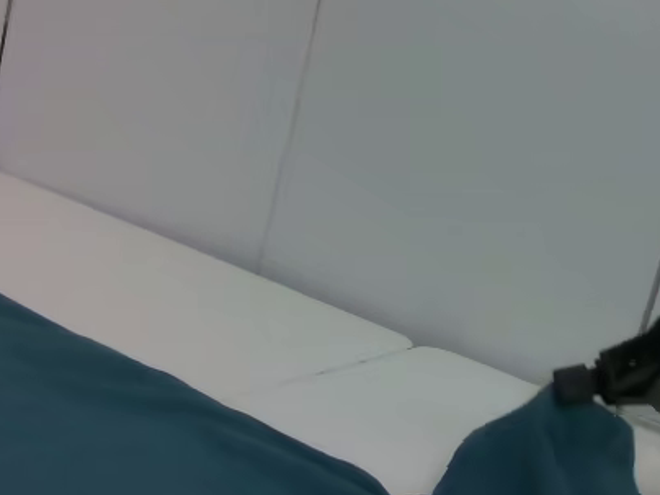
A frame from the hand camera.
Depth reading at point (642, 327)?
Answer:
~82.2 cm
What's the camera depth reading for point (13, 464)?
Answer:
~50.5 cm
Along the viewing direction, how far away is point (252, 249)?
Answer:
~101.9 cm
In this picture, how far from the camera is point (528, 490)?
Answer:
~54.5 cm
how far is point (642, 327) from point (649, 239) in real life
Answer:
~7.5 cm
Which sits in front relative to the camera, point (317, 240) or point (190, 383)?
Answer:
Point (190, 383)
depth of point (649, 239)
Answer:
~81.2 cm
